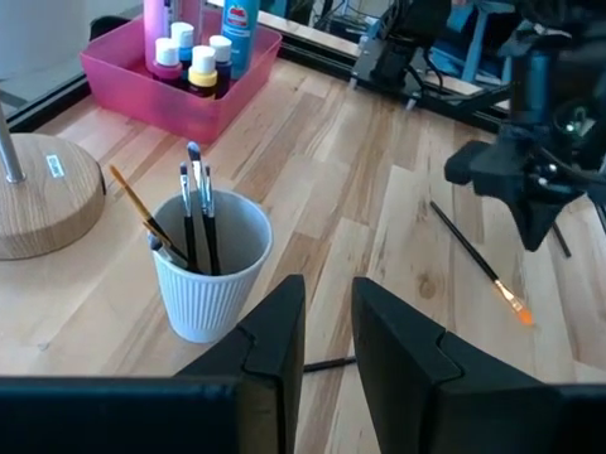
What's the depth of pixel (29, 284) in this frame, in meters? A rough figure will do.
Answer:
Approximately 0.33m.
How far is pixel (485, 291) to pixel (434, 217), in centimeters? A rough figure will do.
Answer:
Around 11cm.
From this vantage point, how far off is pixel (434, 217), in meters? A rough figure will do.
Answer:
About 0.52m.
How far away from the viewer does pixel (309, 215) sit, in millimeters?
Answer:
About 469mm from the camera.
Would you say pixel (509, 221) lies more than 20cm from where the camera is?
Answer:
Yes
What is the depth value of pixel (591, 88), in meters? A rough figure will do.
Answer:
The camera is 0.31m from pixel (591, 88).
